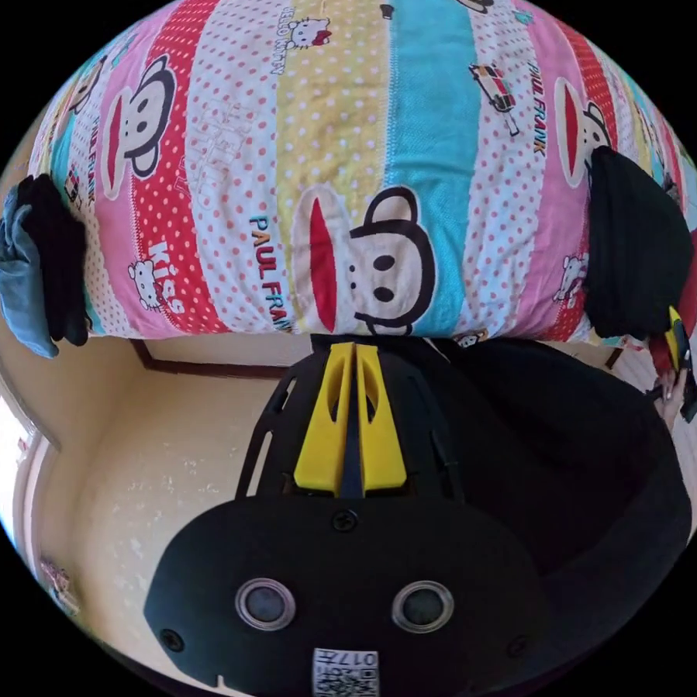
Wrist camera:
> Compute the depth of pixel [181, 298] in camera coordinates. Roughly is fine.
27 centimeters.
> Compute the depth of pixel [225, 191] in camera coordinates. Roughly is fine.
19 centimeters.
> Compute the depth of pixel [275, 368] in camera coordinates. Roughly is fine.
131 centimeters.
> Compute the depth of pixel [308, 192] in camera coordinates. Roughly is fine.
20 centimeters.
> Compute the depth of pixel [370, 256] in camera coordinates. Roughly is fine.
24 centimeters.
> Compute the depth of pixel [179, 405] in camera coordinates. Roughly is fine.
104 centimeters.
